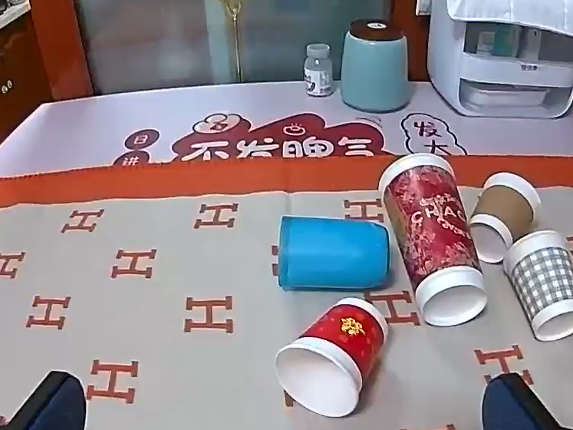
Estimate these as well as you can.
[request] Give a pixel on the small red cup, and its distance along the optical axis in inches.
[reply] column 334, row 358, 12.8 in
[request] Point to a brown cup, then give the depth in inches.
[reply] column 505, row 213, 18.0 in
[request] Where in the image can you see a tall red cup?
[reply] column 429, row 239
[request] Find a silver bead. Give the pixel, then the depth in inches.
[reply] not in the image
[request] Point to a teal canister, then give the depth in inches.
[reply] column 373, row 65, 27.5 in
